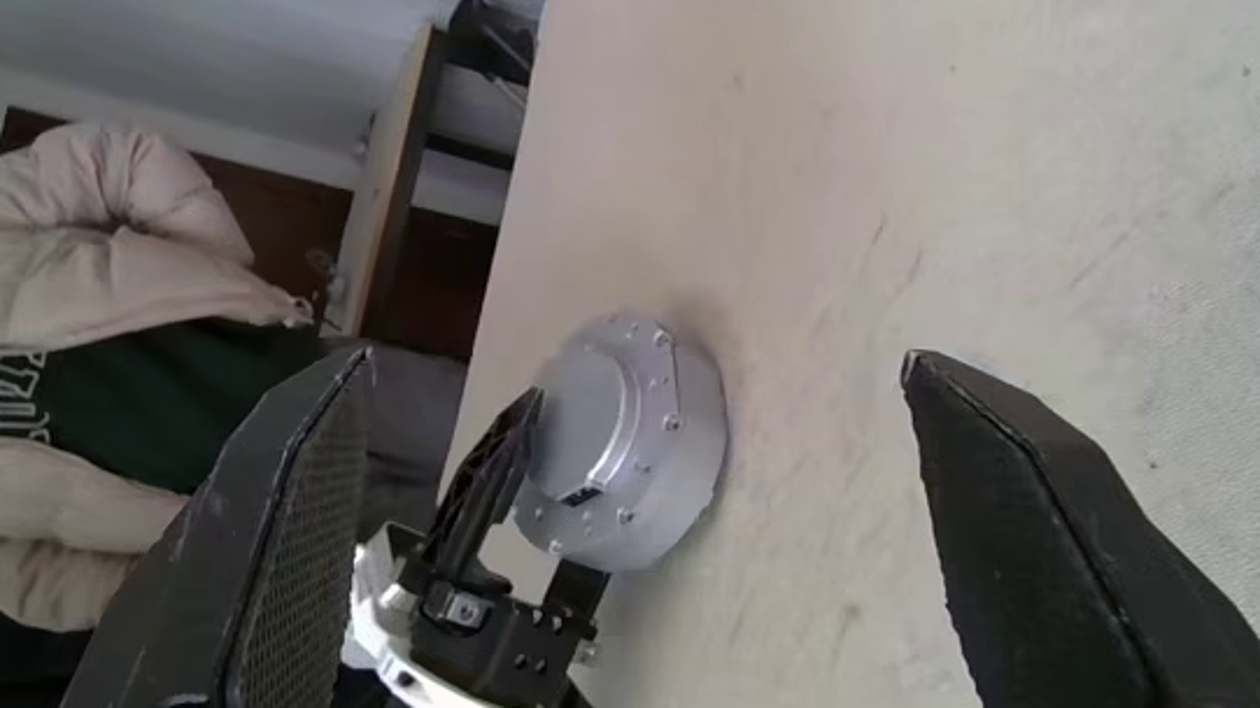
Looking at the pale puffy jacket @ (94, 234) and the round scratched silver-grey metal lid @ (632, 432), the camera sits closer to the round scratched silver-grey metal lid.
A gripper closing on the round scratched silver-grey metal lid @ (632, 432) needs an opening of about 7 centimeters.
The distance from the pale puffy jacket @ (94, 234) to the round scratched silver-grey metal lid @ (632, 432) is 105 centimeters.
